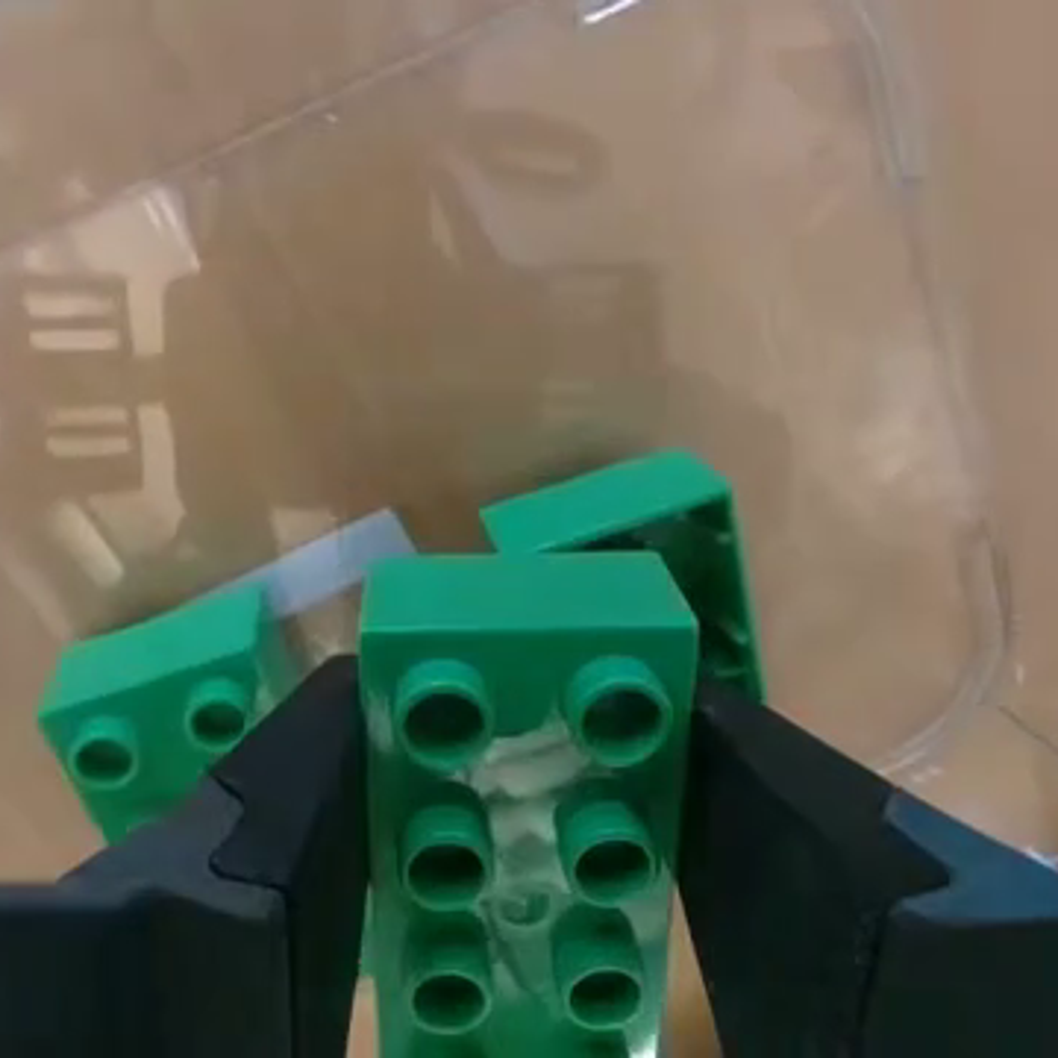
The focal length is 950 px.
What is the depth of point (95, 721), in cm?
12.8
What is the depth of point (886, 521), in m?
0.168
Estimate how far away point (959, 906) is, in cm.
5.6
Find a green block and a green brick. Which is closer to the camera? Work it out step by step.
Green block: at (527, 648), depth ≈ 8.4 cm
Green brick: at (168, 686), depth ≈ 12.9 cm
Compare the depths: 8.4 < 12.9
Answer: green block
